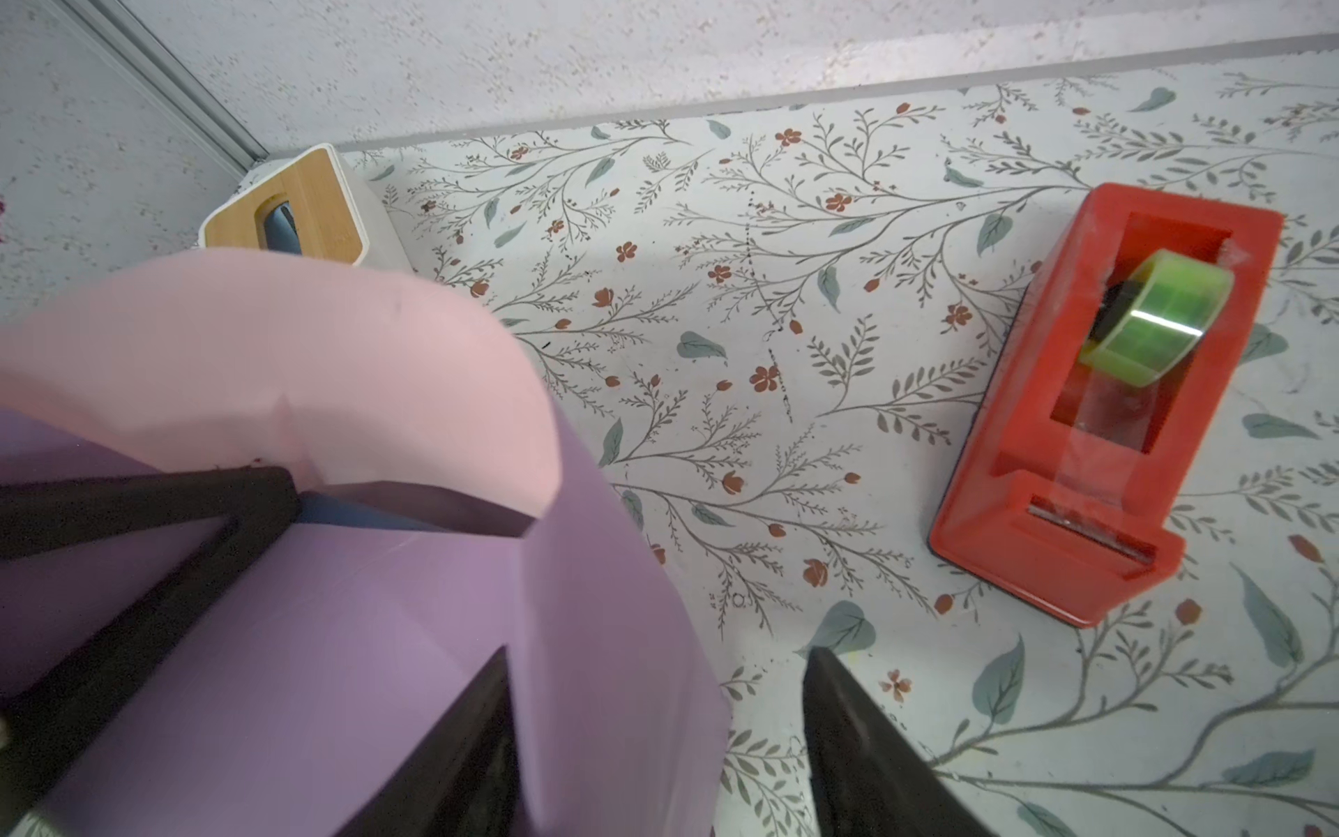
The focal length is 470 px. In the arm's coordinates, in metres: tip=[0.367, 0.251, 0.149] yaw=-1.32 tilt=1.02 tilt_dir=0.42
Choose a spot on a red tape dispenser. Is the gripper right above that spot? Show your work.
Red tape dispenser: at (1088, 406)
Spot straight below the gripper: (745, 693)
Gap right in the image: about 0.133 m
Gap up in the image: about 0.080 m
Image right, in the arm's axes = (cos(yaw), sin(yaw)) = (cos(-1.32), sin(-1.32)) = (0.248, -0.969)
Image up, in the arm's axes = (-sin(yaw), cos(yaw)) = (0.969, 0.248)
Move = gap right * image right + gap up * image up = 0.133 * (0.248, -0.969) + 0.080 * (0.969, 0.248) = (0.111, -0.109) m
Goal = tip + move = (0.367, 0.251) + (0.111, -0.109) = (0.478, 0.142) m
Distance to move = sqrt(0.111^2 + (-0.109)^2) = 0.156 m
Lined up (within 0.02 m)? 0.156 >= 0.02, so no
